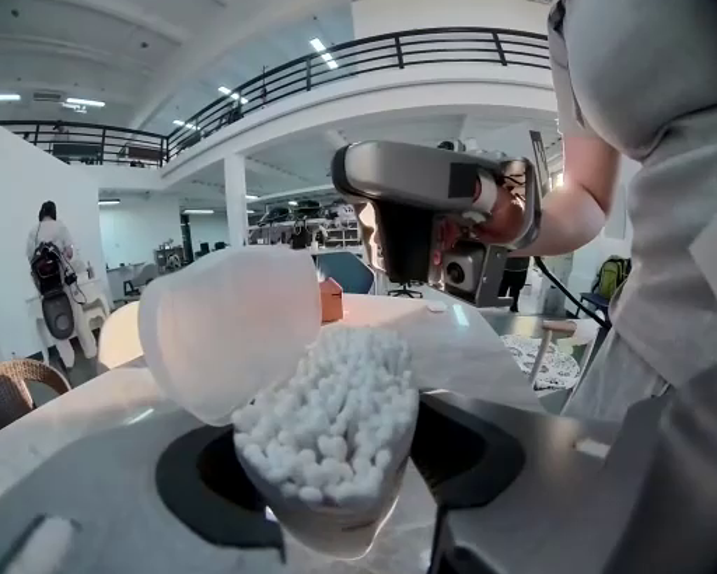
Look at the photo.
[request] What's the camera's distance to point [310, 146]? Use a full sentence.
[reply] Point [310, 146] appears at a camera distance of 3.293 m.
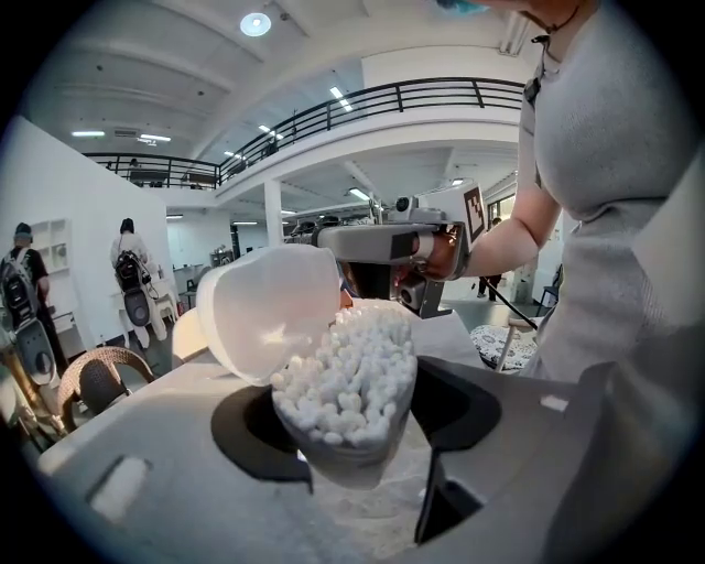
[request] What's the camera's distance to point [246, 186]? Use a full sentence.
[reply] Point [246, 186] appears at a camera distance of 3.126 m.
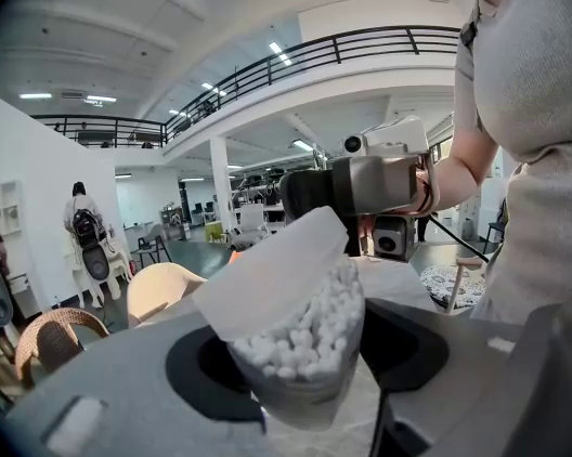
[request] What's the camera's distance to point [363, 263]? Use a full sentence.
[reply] Point [363, 263] appears at a camera distance of 0.533 m.
